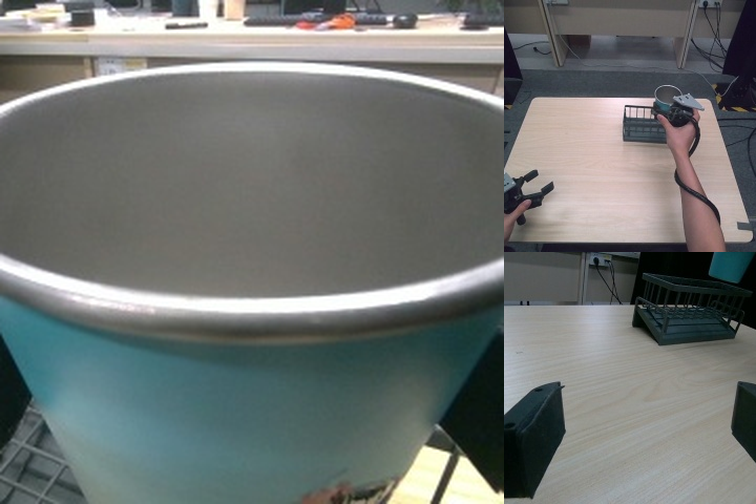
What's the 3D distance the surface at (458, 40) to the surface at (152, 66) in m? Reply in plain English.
The direct distance between the surface at (458, 40) and the surface at (152, 66) works out to 0.86 metres.

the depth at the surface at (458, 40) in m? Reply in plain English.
Looking through the camera, the surface at (458, 40) is about 1.27 metres away.

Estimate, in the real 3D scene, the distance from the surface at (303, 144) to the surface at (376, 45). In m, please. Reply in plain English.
The distance from the surface at (303, 144) to the surface at (376, 45) is 1.35 metres.

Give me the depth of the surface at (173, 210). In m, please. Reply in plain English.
The surface at (173, 210) has a depth from the camera of 0.11 metres.

